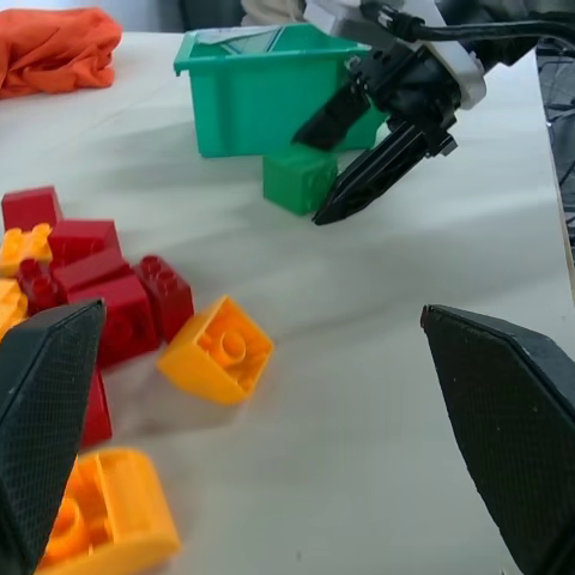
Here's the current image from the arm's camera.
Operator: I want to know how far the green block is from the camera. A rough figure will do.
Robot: 308 millimeters
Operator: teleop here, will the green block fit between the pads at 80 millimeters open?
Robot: yes
